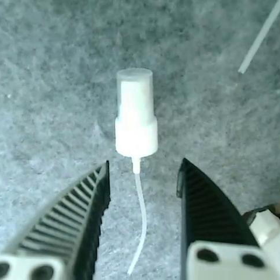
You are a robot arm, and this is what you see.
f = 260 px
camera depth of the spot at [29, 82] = 12.6 centimetres
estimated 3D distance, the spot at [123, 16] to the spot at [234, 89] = 7.4 centimetres
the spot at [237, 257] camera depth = 7.4 centimetres
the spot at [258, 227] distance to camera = 20.5 centimetres
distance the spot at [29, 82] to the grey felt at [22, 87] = 0.5 centimetres
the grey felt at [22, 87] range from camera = 12.7 centimetres
